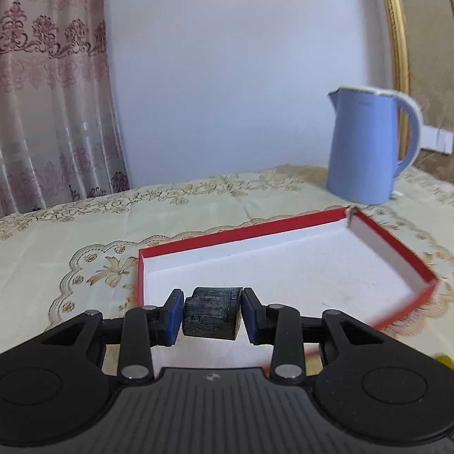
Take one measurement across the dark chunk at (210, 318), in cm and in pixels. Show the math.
True size ≈ 2.9 cm
Endpoints: (210, 338), (212, 287)
Apparent size = √((212 − 210)² + (338 − 287)²) = 51 px
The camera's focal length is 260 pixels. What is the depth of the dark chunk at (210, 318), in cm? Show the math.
Distance = focal length × true size ÷ apparent size = 260 × 2.9 ÷ 51 = 14.8 cm
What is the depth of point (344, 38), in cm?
71.0
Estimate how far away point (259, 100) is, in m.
1.024
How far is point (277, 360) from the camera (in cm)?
6.6
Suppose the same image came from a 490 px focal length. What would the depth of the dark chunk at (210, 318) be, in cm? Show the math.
Distance = focal length × true size ÷ apparent size = 490 × 2.9 ÷ 51 = 27.9 cm
